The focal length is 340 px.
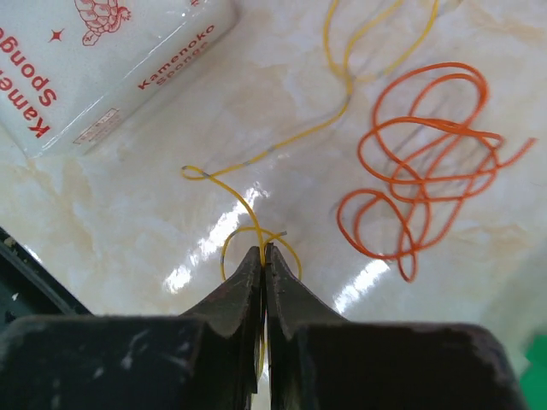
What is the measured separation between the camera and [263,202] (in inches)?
6.63

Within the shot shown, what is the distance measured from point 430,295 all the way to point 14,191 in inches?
8.74

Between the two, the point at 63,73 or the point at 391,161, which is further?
the point at 391,161

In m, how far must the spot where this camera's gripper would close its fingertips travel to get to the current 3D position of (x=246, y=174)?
0.042

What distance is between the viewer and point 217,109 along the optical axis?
0.166 m

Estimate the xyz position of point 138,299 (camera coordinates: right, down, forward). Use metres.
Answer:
(-0.071, 0.048, 0.175)

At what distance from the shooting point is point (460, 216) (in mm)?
165

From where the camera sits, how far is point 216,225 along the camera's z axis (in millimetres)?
170

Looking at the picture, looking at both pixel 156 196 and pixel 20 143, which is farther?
pixel 156 196

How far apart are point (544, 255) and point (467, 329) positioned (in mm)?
175

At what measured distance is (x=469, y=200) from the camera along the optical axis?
16.4cm

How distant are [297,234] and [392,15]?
11.5 cm

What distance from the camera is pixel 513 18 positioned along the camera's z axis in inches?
6.18

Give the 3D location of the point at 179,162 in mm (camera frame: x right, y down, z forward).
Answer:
(-47, -23, 169)

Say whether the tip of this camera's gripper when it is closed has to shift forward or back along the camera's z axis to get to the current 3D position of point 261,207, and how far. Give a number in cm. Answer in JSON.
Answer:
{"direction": "forward", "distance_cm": 2.0}

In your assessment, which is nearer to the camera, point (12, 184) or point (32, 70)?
point (32, 70)

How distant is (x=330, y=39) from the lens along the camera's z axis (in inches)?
6.34

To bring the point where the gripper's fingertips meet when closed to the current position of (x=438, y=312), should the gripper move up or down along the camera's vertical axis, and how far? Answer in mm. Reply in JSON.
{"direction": "down", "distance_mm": 33}

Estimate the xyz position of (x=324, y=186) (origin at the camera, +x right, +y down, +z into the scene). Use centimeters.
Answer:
(2.5, -1.1, 16.7)

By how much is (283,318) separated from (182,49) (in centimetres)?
12.6

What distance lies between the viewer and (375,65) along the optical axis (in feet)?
0.529

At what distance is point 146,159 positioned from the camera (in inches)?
6.66

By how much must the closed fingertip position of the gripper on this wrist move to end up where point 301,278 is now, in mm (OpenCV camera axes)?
(18, 16, 22)

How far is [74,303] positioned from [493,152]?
0.751 feet

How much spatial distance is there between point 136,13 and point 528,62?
180 mm
